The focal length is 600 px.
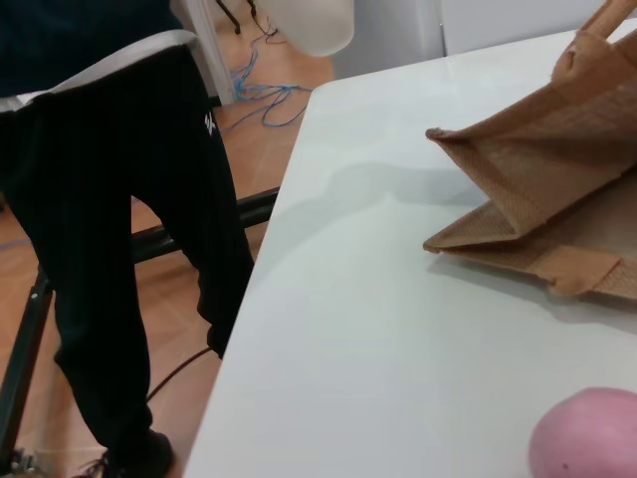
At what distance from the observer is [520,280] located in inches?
15.69

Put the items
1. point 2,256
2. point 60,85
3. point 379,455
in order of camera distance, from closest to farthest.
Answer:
point 379,455, point 60,85, point 2,256

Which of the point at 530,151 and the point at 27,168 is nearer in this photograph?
the point at 530,151

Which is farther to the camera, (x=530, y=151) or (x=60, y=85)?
(x=60, y=85)

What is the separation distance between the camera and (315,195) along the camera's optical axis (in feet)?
1.89

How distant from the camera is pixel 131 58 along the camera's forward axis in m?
0.81

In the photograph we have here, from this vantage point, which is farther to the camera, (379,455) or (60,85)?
(60,85)

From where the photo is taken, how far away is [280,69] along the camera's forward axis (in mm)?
3484

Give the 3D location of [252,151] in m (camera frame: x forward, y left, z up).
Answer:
(2.590, 0.313, 0.381)

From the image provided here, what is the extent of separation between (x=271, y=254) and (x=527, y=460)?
0.27 meters

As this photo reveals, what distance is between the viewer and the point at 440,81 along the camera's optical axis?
2.449 ft

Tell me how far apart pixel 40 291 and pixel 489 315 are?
62.83 inches

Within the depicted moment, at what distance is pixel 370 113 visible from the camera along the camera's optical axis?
71.4 cm

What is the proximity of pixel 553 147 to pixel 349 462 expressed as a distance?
240 millimetres

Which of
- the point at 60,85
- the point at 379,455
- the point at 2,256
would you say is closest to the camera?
the point at 379,455

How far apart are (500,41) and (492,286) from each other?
52.4 centimetres

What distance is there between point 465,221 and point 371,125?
272mm

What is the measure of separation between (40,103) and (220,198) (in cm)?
35.4

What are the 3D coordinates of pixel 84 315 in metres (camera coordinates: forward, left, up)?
(0.941, 0.373, -0.116)

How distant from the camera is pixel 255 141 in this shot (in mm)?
2670

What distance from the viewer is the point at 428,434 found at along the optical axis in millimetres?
315

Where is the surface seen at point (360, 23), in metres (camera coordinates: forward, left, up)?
(0.894, -0.052, 0.320)

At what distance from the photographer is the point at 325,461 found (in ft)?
1.04
